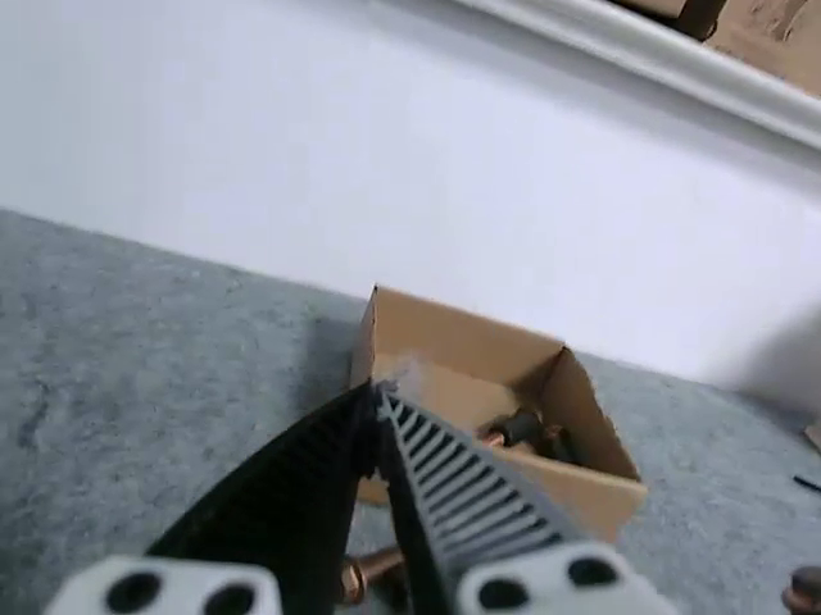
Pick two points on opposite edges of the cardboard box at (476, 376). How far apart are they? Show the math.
Physical span: about 18.9 cm
Opposite edges: (367, 308), (638, 476)
Apparent span = sqrt((638 - 367)^2 + (476 - 308)^2) = 319 px
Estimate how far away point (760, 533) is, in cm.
38.5
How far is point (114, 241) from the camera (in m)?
0.432
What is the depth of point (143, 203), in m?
0.429
